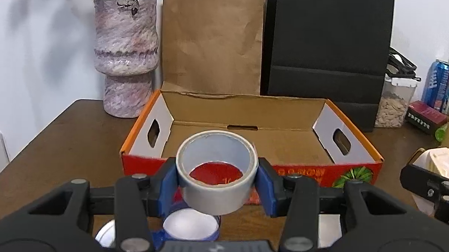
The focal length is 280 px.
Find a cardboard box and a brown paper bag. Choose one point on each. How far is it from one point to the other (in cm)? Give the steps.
Cardboard box: at (305, 136), depth ≈ 52.2 cm
Brown paper bag: at (211, 27), depth ≈ 54.5 cm
Gap in the image plane ≈ 28.3 cm
Depth gap = 54.5 − 52.2 = 2.3 cm
Total distance = √(gap in the image plane² + depth gap²) = √(28.3² + 2.3²) = 28.4 cm
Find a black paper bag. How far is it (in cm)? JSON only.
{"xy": [328, 19], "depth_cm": 49.0}
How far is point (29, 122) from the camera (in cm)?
69.6
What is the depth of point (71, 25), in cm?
60.1
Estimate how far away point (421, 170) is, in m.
0.151
